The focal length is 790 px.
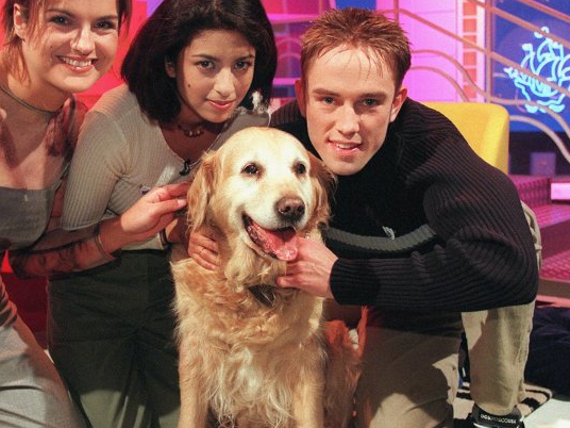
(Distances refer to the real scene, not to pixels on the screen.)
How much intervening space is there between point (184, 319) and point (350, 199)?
1.90ft

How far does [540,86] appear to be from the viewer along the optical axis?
8790mm

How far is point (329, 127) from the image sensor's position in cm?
207

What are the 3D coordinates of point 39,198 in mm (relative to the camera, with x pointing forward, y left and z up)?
(2015, 636, 40)

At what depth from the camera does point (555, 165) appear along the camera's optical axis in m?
9.06

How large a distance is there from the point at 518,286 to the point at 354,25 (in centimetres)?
77

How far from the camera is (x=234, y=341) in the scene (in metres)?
1.99

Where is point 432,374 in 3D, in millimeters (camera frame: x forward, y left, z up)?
(2353, -425, -464)

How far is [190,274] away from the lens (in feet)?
6.65

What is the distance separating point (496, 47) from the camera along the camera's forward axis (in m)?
8.98

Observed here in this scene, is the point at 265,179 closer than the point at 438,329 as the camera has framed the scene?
Yes

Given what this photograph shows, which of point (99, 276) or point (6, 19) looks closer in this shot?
point (6, 19)

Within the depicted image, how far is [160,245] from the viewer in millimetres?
2387

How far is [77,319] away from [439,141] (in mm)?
1173

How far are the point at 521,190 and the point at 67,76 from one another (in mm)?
4504

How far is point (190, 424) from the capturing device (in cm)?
209

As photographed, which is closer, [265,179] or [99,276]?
[265,179]

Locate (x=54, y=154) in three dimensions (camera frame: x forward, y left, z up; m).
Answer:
(2.08, 0.62, 0.16)

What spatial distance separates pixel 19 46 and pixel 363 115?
877 millimetres

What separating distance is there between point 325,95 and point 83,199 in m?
0.72

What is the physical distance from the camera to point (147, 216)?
204 centimetres
